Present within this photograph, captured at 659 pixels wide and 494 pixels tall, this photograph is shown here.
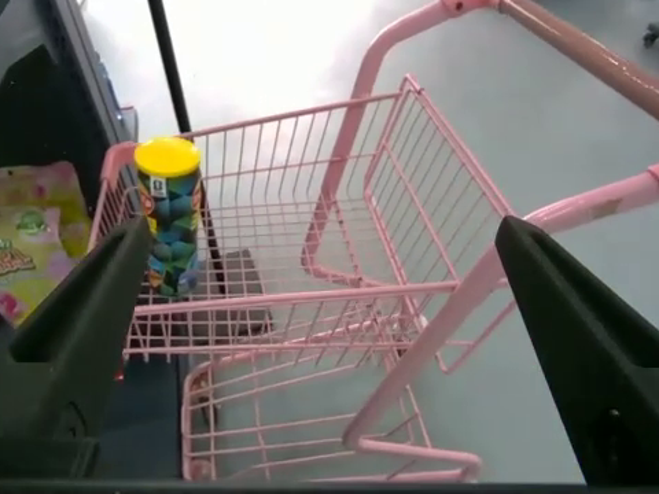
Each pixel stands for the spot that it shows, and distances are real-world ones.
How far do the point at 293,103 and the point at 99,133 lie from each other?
157.5 cm

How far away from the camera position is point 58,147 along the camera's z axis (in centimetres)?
67.7

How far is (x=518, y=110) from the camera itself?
2.21 metres

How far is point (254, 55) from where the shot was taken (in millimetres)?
2432

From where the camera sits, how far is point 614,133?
2120mm

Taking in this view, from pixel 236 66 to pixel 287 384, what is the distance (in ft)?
6.05

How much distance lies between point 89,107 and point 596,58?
656mm

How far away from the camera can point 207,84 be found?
2237mm

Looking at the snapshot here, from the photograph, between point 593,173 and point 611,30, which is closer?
point 593,173

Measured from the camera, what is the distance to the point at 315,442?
1.00 metres

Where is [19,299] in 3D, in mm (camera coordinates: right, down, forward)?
(-441, 76, 601)

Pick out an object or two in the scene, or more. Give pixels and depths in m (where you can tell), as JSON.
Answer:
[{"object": "can", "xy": [169, 221], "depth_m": 0.491}, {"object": "cart", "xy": [304, 294]}]

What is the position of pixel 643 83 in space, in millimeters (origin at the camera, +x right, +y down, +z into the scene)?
(286, -151, 444)

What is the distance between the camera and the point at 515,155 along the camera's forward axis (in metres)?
1.98

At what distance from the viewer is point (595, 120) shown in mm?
2188

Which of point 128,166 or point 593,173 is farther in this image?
point 593,173

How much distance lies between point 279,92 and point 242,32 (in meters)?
0.67

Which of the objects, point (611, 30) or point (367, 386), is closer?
point (367, 386)
